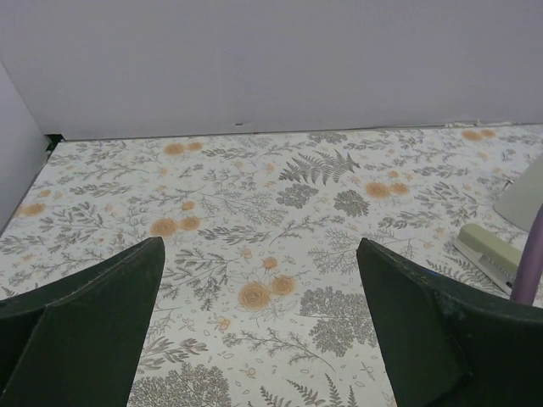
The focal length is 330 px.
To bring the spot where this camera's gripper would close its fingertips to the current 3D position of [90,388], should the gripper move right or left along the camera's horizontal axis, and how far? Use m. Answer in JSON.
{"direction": "left", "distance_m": 0.045}

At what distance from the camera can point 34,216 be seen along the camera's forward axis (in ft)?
1.724

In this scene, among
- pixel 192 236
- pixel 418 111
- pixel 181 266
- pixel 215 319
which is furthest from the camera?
pixel 418 111

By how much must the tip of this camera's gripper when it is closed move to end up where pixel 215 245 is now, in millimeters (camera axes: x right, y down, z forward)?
(-70, 39, 338)

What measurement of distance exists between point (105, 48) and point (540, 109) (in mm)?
908

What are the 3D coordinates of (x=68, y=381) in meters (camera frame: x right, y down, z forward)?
(-0.046, 0.041, 0.078)

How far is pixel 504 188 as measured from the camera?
575 millimetres

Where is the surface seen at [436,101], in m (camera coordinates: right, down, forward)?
(0.364, -0.223, 0.699)

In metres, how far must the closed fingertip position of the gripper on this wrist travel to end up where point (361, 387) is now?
0.290

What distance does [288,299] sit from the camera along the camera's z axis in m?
0.427

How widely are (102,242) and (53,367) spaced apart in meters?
0.462

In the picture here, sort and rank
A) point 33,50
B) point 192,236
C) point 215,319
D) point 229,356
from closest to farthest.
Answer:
1. point 229,356
2. point 215,319
3. point 192,236
4. point 33,50

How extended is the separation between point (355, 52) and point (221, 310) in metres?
0.515

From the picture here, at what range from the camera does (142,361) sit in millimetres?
372

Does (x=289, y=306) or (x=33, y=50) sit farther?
(x=33, y=50)

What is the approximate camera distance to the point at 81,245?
19.12 inches

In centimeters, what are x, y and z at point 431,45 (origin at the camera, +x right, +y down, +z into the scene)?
(31.2, -30.2, 61.7)

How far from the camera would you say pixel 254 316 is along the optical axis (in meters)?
0.411

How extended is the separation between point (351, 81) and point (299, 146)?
166 mm

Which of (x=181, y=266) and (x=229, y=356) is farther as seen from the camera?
(x=181, y=266)

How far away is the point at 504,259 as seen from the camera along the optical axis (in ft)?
1.373

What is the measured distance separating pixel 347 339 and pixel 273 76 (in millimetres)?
483

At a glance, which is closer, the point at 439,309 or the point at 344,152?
the point at 439,309

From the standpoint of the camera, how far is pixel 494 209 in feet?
1.768

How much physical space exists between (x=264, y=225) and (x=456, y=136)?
1.531 feet

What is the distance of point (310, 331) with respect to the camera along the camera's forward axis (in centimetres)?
39.8

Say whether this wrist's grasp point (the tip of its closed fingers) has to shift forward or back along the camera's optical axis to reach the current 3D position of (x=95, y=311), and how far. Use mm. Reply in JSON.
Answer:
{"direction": "back", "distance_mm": 60}
